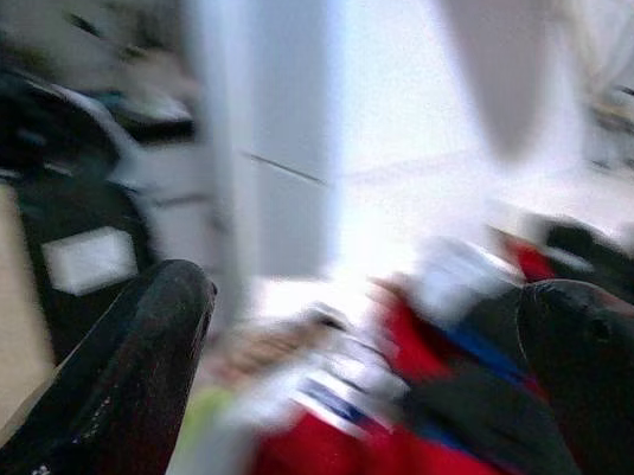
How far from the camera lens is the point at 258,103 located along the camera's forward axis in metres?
0.415

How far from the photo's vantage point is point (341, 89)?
347 millimetres

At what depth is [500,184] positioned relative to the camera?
0.544m

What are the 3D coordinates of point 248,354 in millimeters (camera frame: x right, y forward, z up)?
(-49, 339, -83)

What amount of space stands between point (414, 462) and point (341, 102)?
0.245 meters

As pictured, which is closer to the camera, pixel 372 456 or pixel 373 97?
pixel 372 456

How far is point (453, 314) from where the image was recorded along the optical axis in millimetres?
260

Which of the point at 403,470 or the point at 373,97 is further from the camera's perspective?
the point at 373,97

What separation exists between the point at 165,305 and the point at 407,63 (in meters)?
0.349

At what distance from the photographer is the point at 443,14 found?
0.386 m

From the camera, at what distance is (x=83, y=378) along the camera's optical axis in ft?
0.201

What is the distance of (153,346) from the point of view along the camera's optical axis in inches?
2.74

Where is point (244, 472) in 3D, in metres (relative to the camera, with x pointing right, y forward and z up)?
(-0.039, 0.258, -0.127)

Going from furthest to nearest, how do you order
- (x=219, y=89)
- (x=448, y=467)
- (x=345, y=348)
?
(x=219, y=89), (x=345, y=348), (x=448, y=467)

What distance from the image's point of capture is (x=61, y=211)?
454 millimetres

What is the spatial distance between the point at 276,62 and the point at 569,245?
0.253 m

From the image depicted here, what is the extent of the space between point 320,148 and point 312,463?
0.225m

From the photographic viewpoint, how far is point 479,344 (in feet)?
0.824

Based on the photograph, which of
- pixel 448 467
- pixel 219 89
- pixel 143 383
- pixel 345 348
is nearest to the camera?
pixel 143 383

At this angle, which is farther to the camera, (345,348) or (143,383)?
(345,348)

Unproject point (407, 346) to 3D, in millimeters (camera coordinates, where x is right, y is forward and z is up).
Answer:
(54, 286, -65)

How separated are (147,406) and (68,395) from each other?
1.2cm

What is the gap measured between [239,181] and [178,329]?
40.0 cm
